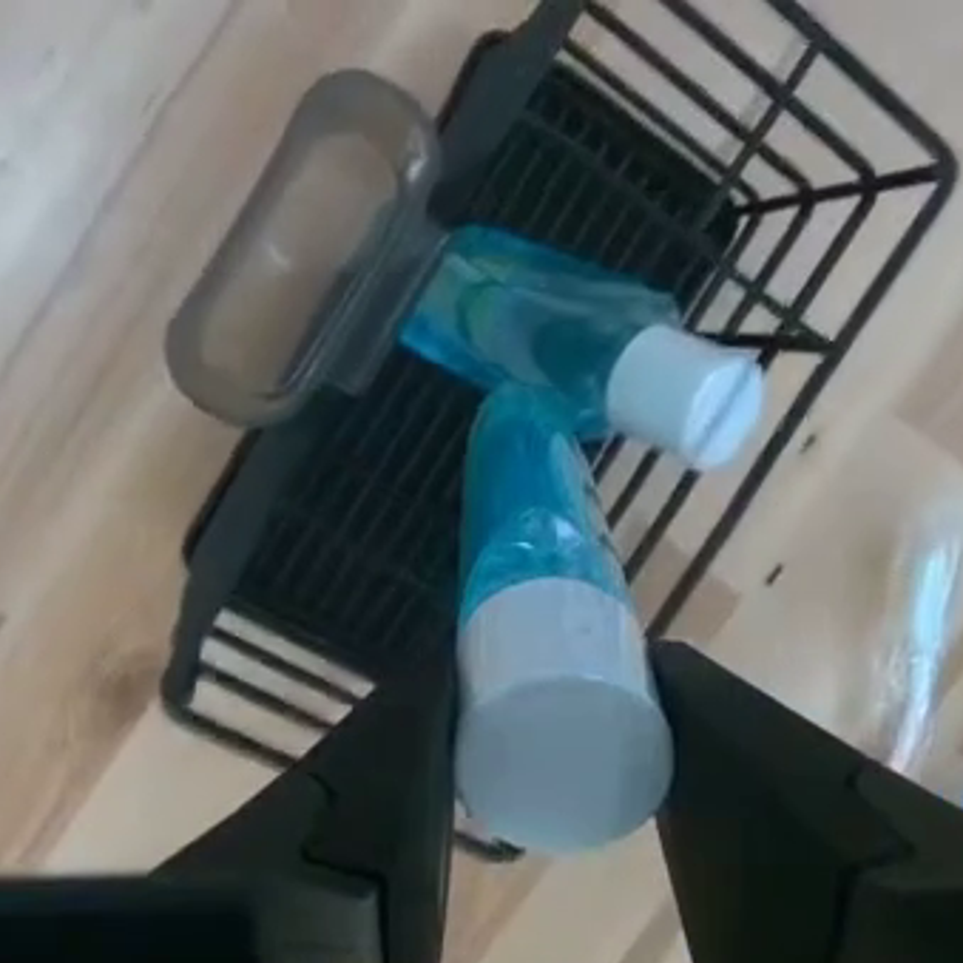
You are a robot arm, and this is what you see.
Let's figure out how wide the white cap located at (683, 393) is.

2.8cm

